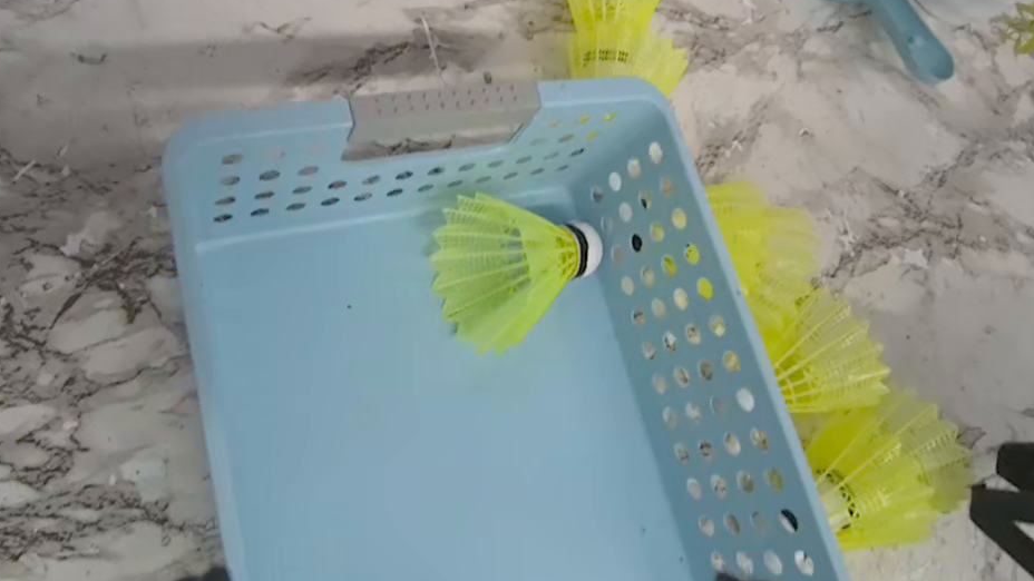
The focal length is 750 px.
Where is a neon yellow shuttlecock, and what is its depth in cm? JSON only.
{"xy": [510, 258], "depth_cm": 31.8}
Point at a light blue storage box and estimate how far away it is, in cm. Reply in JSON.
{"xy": [481, 522], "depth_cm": 31.3}
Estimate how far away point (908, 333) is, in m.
0.452
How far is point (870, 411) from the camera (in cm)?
35.8
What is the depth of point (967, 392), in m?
0.454
